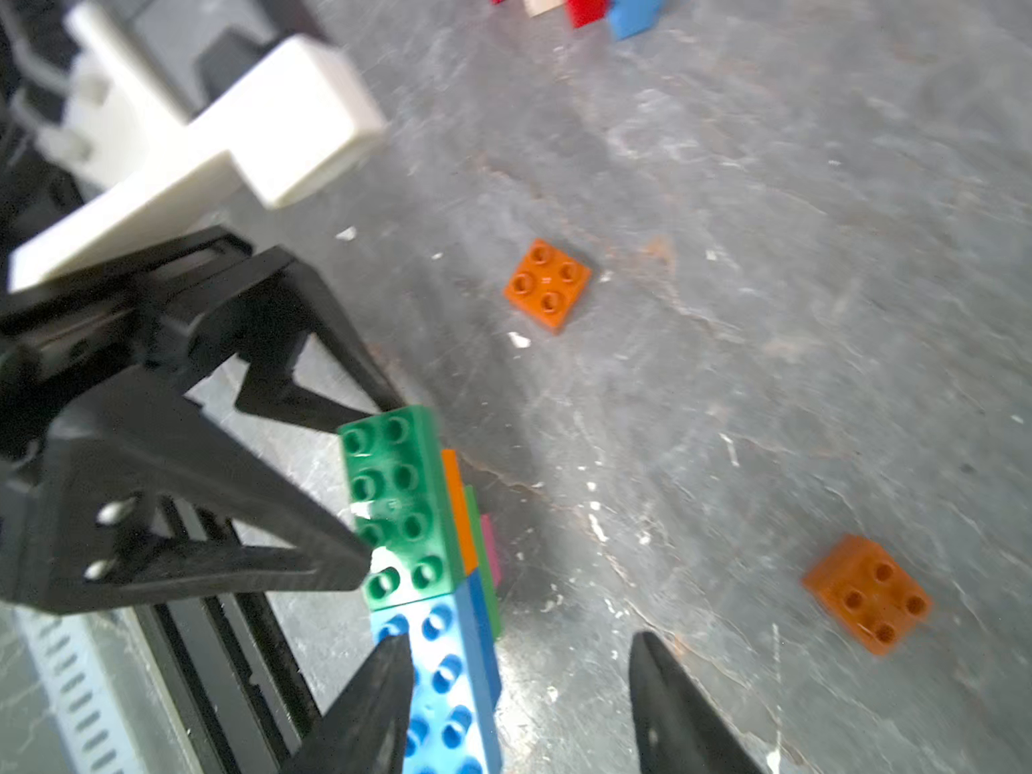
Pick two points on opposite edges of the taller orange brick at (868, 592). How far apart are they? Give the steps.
Actual span ≈ 3.2 cm
Edges: (839, 621), (898, 564)
Span in pixels = √((898 - 839)² + (621 - 564)²) = 82 px
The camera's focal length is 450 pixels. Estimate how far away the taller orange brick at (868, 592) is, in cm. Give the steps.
Distance from the camera = focal length · actual span / span in pixels = 450 · 3.2 / 82 = 17.6 cm
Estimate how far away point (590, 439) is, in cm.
22.9
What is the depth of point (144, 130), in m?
0.107
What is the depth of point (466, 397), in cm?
24.0
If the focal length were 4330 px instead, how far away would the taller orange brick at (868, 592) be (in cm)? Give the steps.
Distance from the camera = focal length · actual span / span in pixels = 4330 · 3.2 / 82 = 169.0 cm
